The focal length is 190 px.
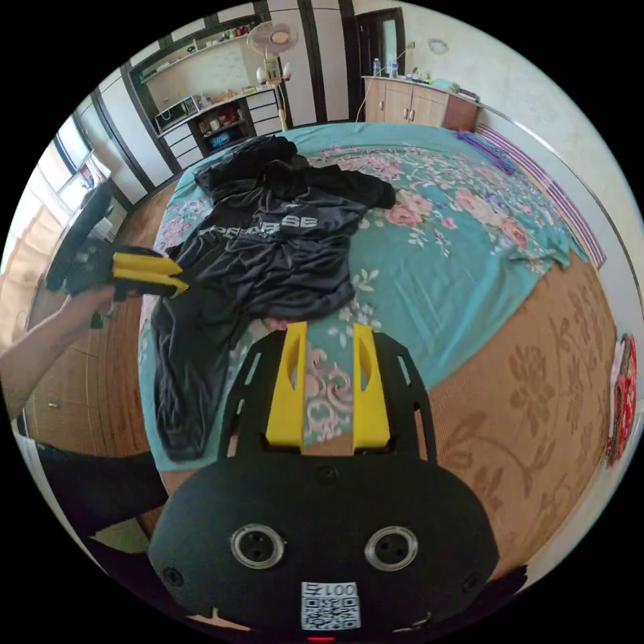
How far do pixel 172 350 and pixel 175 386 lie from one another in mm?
54

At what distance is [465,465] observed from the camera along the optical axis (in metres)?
0.182

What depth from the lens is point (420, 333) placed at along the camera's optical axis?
9.73 inches

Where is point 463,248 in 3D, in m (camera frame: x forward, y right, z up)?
(0.285, 0.268, 0.151)

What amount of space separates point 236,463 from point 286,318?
0.225 meters

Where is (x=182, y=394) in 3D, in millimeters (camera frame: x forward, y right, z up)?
(214, -201, -95)

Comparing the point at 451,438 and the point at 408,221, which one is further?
the point at 408,221

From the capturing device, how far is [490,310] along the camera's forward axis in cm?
24.4

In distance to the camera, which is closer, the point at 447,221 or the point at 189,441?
the point at 189,441

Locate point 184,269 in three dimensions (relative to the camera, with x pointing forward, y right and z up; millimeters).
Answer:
(260, -237, 98)

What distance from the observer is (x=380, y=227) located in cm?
31.0

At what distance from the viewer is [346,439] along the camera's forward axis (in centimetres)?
21.0

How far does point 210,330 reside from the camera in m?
0.246

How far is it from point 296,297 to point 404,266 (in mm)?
180

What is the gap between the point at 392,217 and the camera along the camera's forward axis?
0.317m

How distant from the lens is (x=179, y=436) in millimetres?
194

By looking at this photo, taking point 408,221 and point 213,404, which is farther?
point 408,221

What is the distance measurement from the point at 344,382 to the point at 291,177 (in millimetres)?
389

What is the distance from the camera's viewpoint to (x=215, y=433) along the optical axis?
0.209 metres

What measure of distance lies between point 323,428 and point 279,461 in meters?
0.189

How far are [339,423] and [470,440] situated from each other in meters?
0.201
